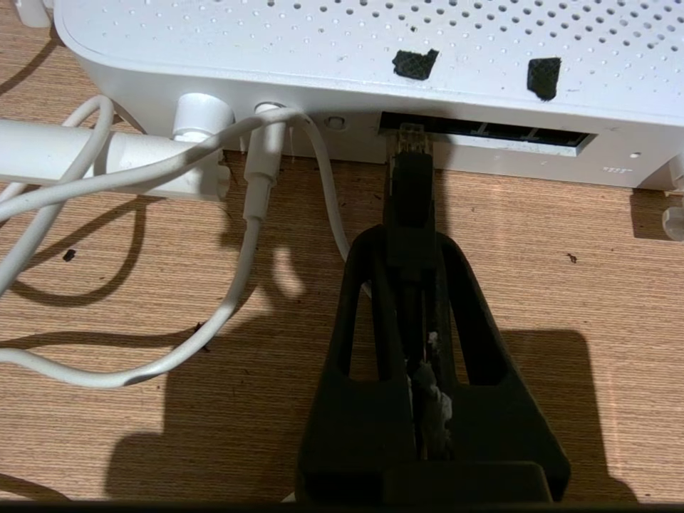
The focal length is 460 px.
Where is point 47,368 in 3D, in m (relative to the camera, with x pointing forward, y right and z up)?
(0.101, -0.063, -0.024)

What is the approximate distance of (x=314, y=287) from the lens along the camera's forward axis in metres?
0.128

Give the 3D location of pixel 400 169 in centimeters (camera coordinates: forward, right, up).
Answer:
(10.9, 1.4, 2.1)

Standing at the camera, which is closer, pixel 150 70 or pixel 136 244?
pixel 150 70

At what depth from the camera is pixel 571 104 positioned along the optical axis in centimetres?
10.5

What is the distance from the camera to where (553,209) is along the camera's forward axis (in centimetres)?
13.6

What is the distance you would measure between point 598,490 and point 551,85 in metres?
0.101

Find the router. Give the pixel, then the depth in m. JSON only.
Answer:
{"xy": [549, 86], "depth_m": 0.105}

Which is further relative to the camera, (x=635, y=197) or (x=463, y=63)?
(x=635, y=197)

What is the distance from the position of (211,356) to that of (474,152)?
89 millimetres

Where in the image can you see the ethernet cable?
(410, 187)

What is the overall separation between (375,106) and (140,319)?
82mm

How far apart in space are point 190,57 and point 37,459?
0.102 m

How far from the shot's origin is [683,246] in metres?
0.133

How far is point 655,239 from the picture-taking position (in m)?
0.134

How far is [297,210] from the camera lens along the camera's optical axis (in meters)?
0.135

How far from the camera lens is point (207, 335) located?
0.343 ft

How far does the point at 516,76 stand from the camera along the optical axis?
0.106 metres
